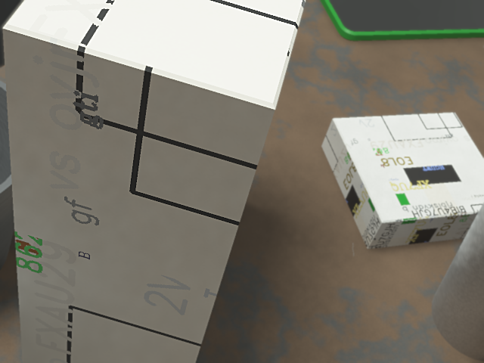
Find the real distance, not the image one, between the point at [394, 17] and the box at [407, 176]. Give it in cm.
~18.6cm
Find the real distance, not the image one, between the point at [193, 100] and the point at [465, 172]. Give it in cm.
~30.4cm
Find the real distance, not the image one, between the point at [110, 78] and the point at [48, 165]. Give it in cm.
~3.6cm
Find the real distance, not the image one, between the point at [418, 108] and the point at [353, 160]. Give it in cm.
~10.8cm
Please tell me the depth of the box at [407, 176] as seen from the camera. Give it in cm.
~41.0cm
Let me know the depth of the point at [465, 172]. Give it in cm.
~42.2cm
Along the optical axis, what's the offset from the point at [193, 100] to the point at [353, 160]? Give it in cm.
~25.8cm
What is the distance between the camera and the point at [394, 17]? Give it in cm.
~54.8cm
